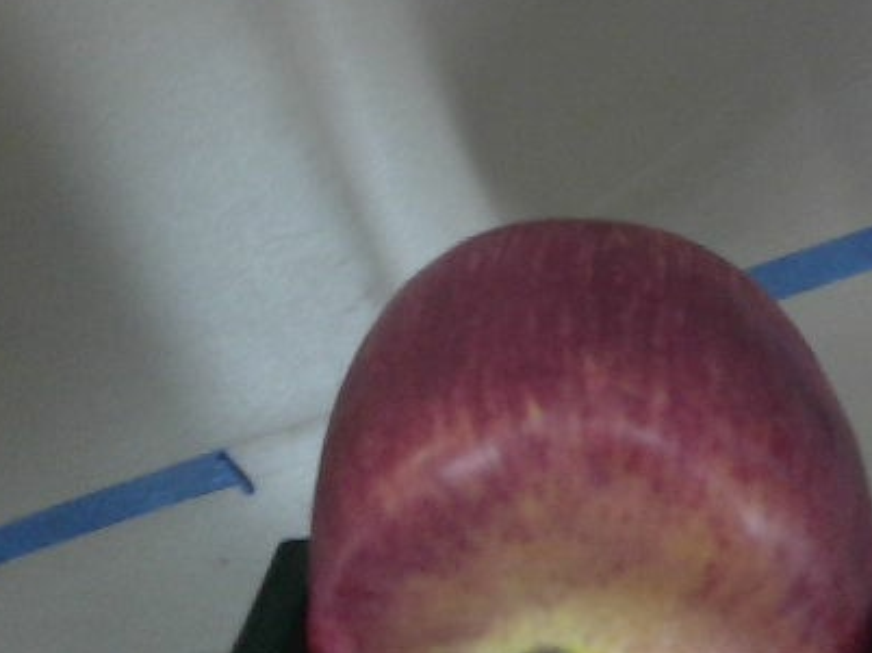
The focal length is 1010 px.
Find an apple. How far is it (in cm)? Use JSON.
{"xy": [593, 521], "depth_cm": 11.1}
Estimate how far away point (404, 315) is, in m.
0.135
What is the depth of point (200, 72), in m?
0.205
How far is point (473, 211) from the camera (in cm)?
21.4
